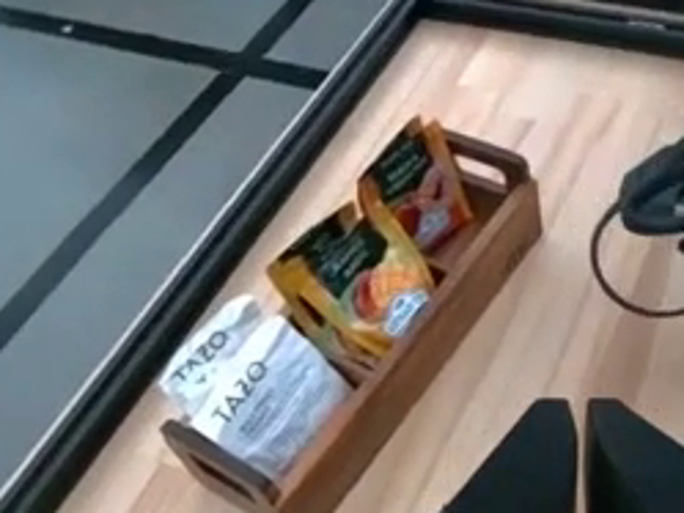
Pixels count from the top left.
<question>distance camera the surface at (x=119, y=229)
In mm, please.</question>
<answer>1985</answer>
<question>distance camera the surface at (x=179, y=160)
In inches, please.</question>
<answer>82.3</answer>
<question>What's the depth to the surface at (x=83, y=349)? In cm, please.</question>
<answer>177.4</answer>
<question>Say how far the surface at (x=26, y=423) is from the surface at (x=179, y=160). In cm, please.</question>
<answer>68.3</answer>
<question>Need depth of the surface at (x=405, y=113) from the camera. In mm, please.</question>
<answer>665</answer>
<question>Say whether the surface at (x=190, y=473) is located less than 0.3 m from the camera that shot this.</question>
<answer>nope</answer>
